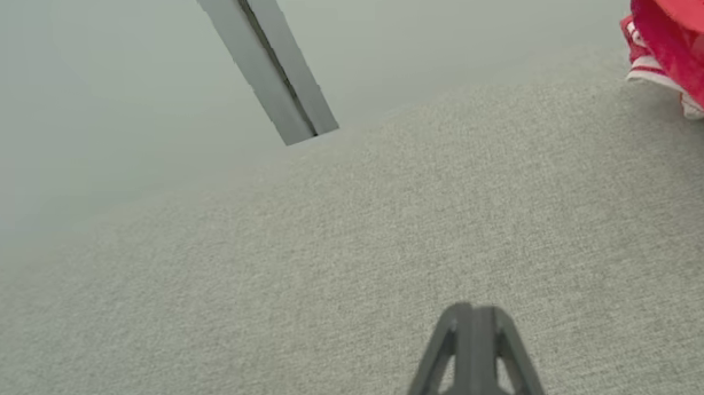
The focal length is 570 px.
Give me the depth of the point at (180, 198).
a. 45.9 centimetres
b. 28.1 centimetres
a.
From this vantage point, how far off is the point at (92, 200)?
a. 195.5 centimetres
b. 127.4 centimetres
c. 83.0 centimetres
c.
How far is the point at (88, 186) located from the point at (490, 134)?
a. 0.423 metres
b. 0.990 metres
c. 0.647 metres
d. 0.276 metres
c.
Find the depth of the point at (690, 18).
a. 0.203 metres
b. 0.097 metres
a.
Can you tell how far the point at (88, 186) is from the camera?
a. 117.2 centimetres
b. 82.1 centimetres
b.
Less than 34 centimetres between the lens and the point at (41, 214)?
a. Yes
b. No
b.
